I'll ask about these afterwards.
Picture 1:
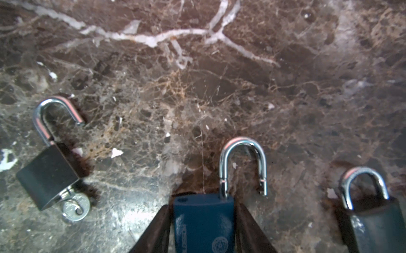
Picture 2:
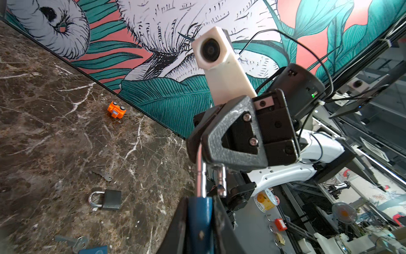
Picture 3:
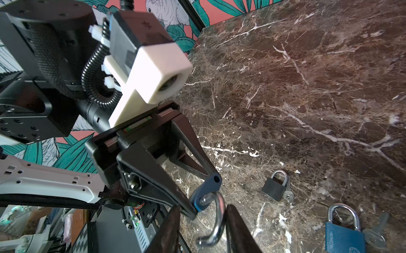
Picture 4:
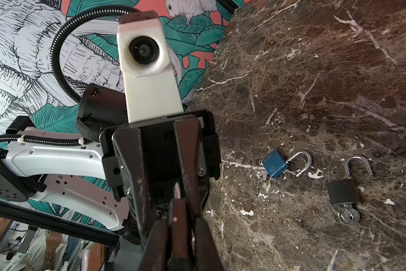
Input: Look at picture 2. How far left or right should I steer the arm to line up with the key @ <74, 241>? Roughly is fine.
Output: left: 176mm
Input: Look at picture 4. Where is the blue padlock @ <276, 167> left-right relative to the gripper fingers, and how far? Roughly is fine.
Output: right: 173mm
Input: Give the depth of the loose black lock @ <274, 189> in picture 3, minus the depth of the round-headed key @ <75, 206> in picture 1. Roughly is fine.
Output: 162mm
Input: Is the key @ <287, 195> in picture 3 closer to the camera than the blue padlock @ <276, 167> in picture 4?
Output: yes
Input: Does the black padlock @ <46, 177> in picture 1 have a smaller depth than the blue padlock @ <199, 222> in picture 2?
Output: no
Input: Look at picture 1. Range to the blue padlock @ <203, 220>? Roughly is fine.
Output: 79mm
